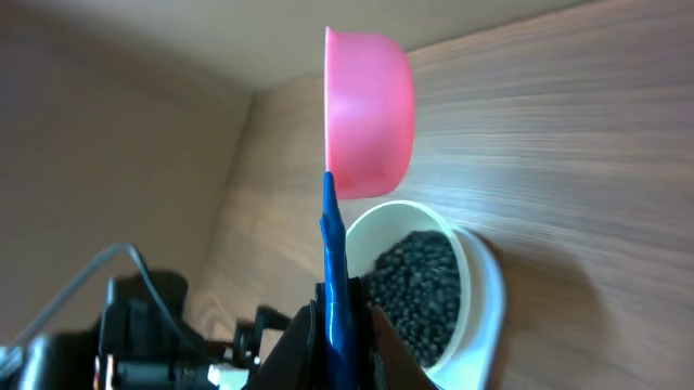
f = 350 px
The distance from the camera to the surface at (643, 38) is 12 inches.
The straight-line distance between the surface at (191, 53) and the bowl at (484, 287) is 33 inches.
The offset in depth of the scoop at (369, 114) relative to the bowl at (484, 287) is -8 inches.
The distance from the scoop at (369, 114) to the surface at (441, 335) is 10 inches.
